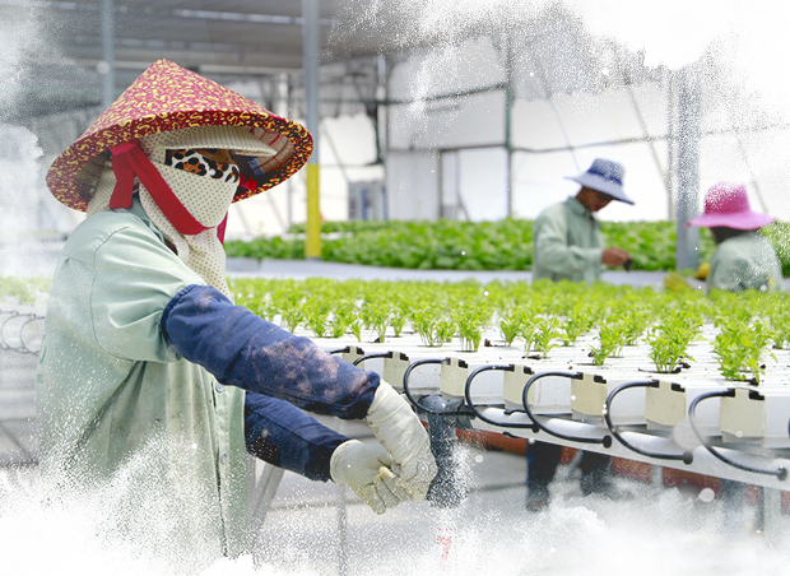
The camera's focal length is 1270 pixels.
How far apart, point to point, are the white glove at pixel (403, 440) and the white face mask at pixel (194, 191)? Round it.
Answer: 57 centimeters
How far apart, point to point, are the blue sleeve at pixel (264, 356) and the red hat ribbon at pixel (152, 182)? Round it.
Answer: 42 centimeters
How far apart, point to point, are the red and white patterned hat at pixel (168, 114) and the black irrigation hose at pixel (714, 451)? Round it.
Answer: 100 centimeters
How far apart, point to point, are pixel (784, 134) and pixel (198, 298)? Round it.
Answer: 112 centimeters
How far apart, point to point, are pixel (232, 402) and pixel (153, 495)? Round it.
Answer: 23 centimeters
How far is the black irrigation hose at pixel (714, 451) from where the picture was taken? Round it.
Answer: 190 centimeters
